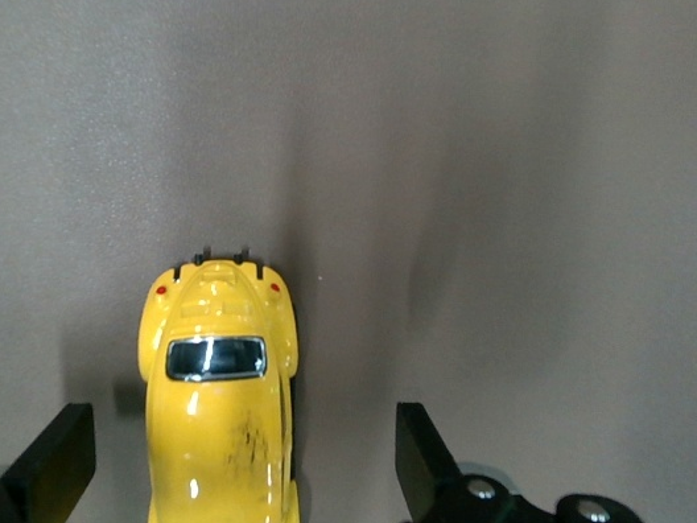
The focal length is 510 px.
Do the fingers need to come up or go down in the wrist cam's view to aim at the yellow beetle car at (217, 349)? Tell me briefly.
Up, as the camera sees it.
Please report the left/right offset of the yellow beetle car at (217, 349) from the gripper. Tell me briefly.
Close to 0.5 centimetres to the left.
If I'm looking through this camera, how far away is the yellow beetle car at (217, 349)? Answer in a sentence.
It's 13.2 centimetres away.
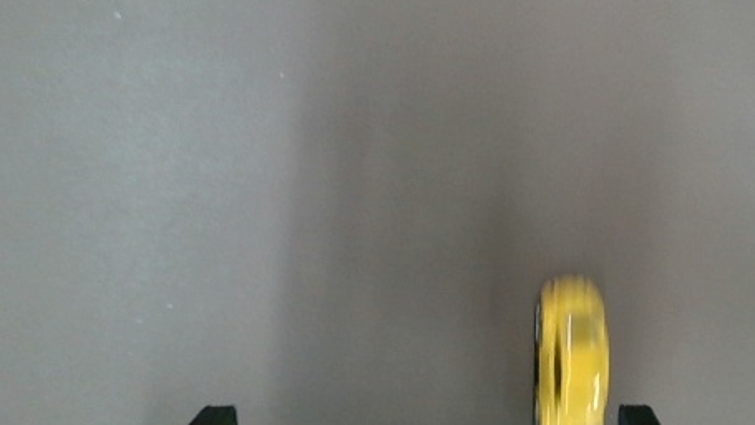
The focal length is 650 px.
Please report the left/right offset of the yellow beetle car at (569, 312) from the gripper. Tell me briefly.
Close to 7.7 centimetres to the right.
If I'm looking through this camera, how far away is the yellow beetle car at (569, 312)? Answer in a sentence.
It's 43.3 centimetres away.
